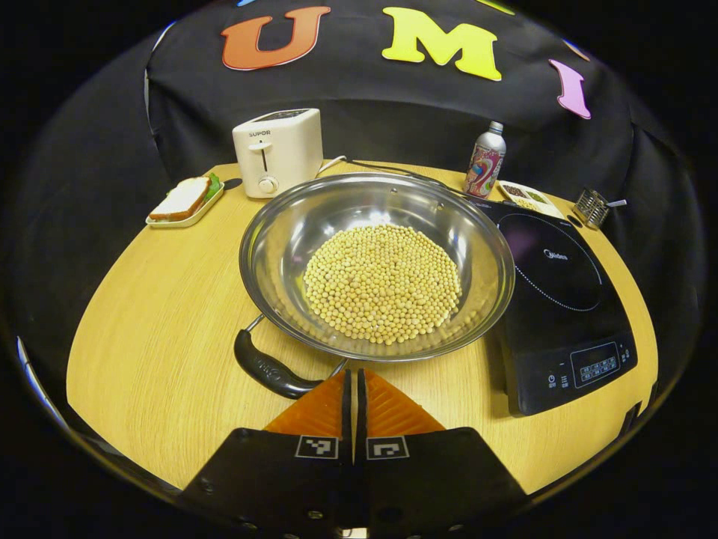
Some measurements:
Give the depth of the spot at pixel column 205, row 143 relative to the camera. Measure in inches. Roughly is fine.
20 inches
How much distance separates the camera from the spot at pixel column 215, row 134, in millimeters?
496 millimeters
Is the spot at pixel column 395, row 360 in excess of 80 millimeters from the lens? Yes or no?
yes
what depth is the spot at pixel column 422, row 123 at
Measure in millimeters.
534 millimeters
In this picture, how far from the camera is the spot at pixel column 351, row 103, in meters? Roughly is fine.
0.49 meters
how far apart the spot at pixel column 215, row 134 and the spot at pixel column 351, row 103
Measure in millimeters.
401 millimeters
